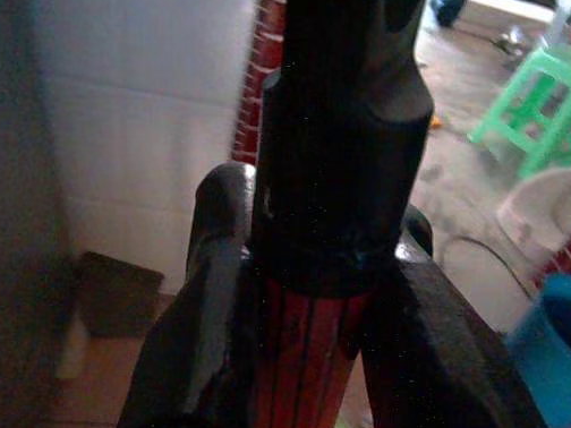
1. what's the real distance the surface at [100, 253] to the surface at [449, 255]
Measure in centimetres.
About 89.0 centimetres
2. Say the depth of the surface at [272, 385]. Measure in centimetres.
About 8.8 centimetres
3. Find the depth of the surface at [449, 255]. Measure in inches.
About 49.6 inches
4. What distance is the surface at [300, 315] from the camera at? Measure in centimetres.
About 7.6 centimetres
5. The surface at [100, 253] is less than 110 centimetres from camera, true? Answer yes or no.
Yes
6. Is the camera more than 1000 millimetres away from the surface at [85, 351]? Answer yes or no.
No
